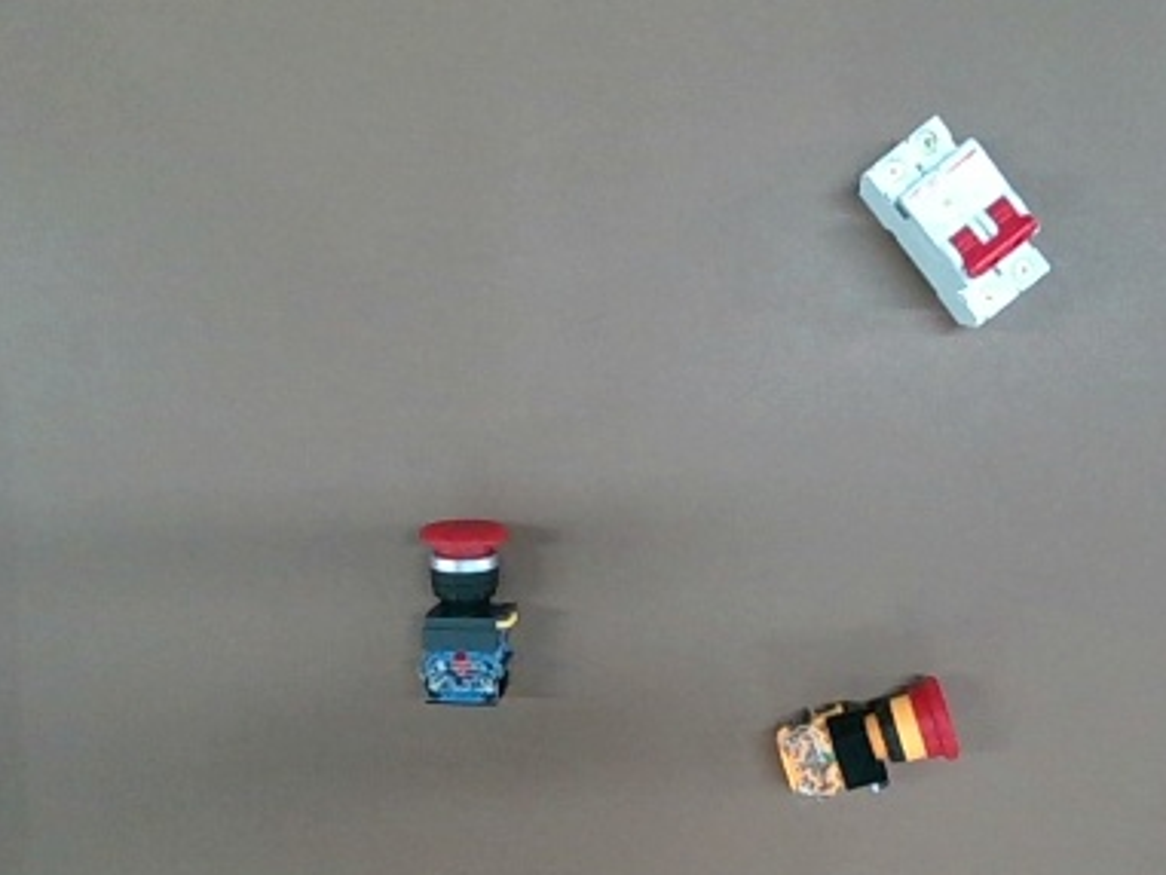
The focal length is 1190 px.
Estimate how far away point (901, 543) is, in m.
0.53
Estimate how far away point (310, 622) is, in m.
0.54
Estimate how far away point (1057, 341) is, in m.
0.52
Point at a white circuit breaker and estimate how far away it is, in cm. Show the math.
Position in the image: (934, 191)
Edge pixels: (901, 146), (1018, 295)
Span in pixels = √((1018 - 901)² + (295 - 146)²) = 189 px
Actual span ≈ 7.5 cm
Depth = focal length × actual span / span in pixels = 1190 × 7.5 / 189 = 47.2 cm
